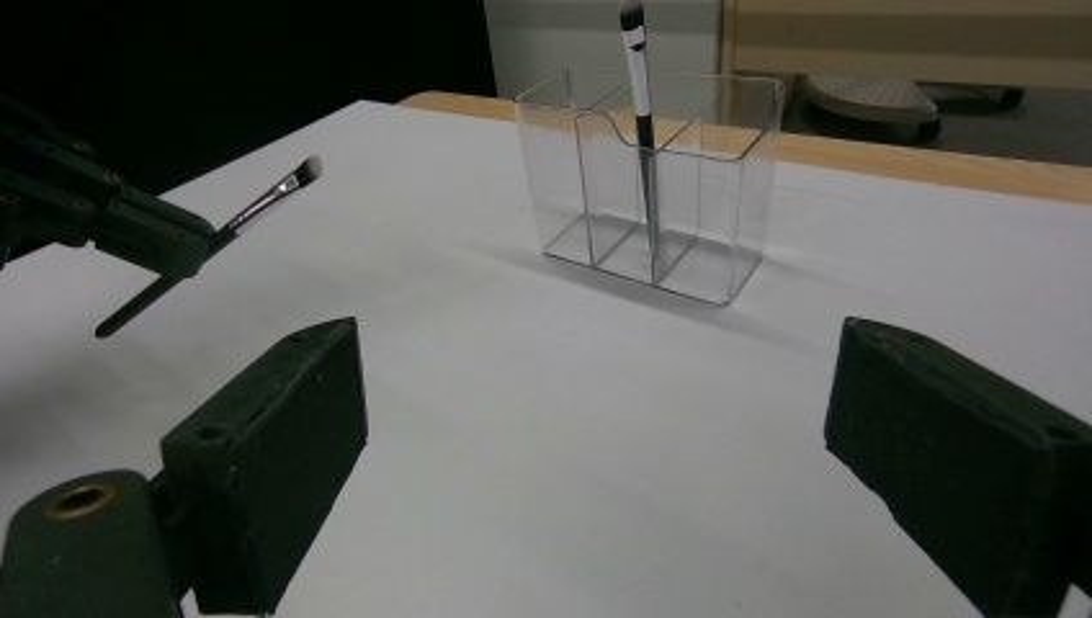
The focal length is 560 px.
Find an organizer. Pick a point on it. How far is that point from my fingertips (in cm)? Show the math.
Where the fingertips would meet: pixel (588, 341), depth ≈ 11.2 cm
Organizer: pixel (691, 253), depth ≈ 28.8 cm
Forward = object depth - fingertip depth = 28.8 - 11.2 = 17.6 cm
Right of the fingertips ≈ 6.7 cm
Down from the fingertips ≈ -3.5 cm
Total distance = sqrt(forward^2 + right^2 + down^2) = sqrt(17.6^2 + 6.7^2 + (-3.5)^2) = 19.2 cm
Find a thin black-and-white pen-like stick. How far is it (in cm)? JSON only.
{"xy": [305, 173], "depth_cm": 24.6}
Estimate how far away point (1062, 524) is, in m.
0.061
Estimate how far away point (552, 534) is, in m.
0.214
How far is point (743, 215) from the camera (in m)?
0.268
